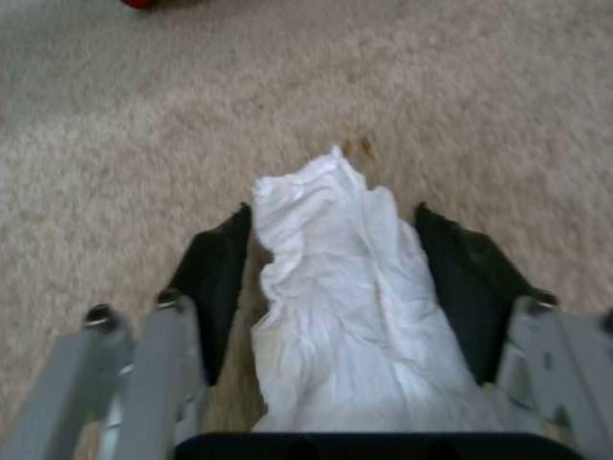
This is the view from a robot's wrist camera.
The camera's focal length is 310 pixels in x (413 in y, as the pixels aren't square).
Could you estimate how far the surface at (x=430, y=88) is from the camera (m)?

around 0.160 m

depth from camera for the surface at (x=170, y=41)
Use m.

around 0.201 m

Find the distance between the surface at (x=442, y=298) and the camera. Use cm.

around 10.6 cm

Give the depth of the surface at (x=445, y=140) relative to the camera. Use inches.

around 5.7 in

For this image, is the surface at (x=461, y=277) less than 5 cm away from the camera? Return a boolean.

false

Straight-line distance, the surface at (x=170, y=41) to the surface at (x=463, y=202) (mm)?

around 190 mm

